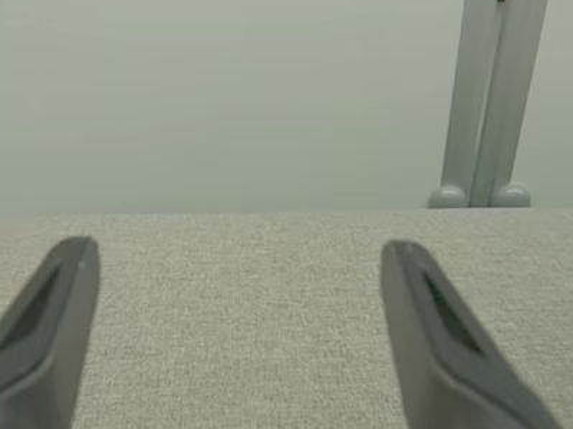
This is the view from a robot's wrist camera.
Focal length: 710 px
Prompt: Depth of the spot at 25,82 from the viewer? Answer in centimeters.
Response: About 68.2 cm from the camera.

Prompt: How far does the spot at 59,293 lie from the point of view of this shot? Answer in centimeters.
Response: Depth: 8.7 cm.

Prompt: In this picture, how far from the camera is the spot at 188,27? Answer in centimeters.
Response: 66.8 cm.

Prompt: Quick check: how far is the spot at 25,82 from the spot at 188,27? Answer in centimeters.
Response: They're about 17.4 cm apart.

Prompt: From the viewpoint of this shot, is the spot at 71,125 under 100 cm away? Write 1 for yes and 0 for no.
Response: 1

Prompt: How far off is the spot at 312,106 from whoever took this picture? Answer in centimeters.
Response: Somewhere near 71.6 cm.

